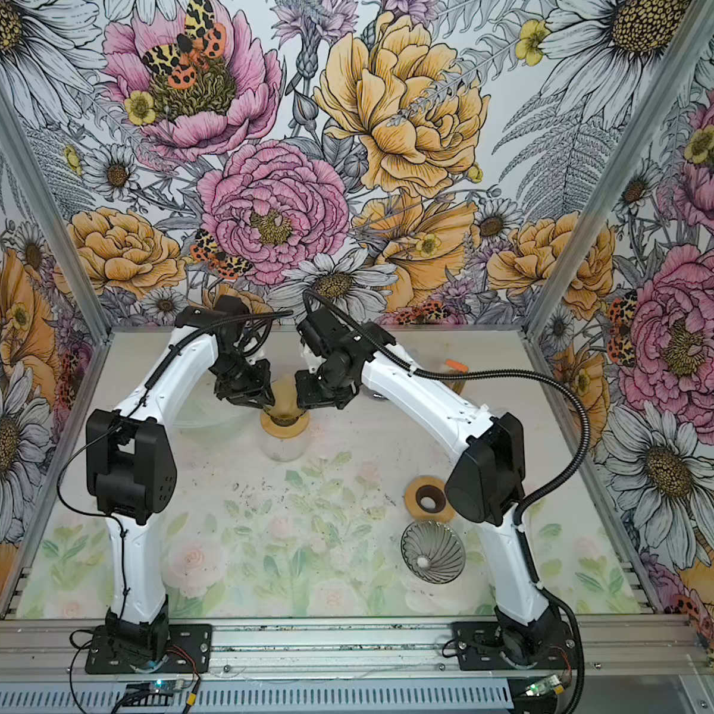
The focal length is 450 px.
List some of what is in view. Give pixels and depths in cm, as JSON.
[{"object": "clear glass carafe", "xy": [282, 450], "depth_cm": 100.5}, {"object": "aluminium front rail", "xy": [669, 647], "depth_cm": 76.5}, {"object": "grey glass dripper", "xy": [432, 549], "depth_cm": 82.9}]
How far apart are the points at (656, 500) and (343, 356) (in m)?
0.700
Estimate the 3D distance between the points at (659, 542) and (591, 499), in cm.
12.8
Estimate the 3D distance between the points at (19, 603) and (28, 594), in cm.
1.8
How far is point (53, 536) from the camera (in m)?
0.878
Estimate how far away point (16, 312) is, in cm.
91.7
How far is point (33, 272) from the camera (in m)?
0.972
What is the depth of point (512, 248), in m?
1.107
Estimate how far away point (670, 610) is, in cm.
82.1
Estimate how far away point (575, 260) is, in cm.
108.7
